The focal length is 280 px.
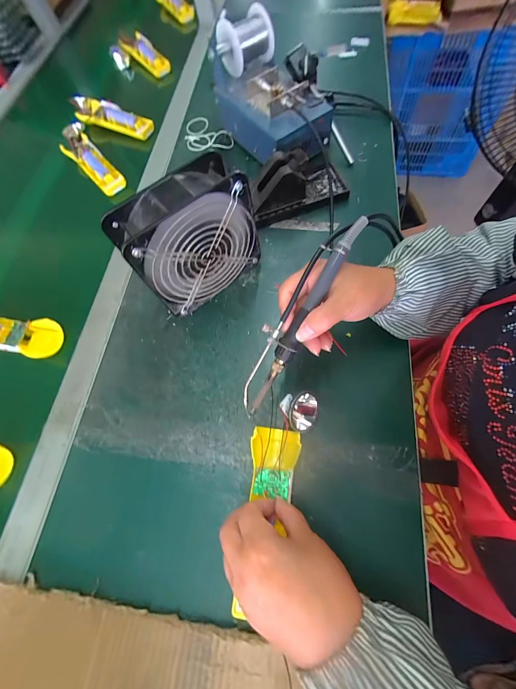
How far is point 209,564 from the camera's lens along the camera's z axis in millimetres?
295

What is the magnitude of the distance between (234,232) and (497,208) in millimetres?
597

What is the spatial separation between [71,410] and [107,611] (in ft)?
0.684

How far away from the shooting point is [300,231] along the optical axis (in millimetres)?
424

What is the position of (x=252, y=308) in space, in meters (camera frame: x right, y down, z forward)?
(-0.007, -0.050, 0.385)

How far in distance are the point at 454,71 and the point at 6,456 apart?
1.680 metres

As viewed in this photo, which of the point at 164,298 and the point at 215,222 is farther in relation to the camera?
the point at 164,298

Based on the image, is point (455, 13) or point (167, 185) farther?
point (455, 13)

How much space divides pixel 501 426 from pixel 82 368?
455mm

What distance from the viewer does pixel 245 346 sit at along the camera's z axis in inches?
14.42

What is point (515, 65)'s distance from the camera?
0.340 m

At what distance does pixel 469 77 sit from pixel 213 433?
160.1cm

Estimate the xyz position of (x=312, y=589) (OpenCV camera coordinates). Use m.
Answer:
(0.035, 0.157, 0.189)

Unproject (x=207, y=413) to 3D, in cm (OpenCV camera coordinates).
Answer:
(-6.0, 8.1, 34.6)

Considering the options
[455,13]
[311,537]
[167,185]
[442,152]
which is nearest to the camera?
[311,537]

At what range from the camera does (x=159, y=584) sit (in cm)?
29.3

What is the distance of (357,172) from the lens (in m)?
0.466

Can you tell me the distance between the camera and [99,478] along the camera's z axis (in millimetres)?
334

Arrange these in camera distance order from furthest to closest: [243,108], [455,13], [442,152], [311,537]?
[442,152] > [455,13] > [243,108] > [311,537]

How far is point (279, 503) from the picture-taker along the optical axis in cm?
26.6

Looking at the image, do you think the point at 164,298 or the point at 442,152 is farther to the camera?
the point at 442,152

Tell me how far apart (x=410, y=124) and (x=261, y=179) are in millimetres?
1222

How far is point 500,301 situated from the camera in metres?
0.239
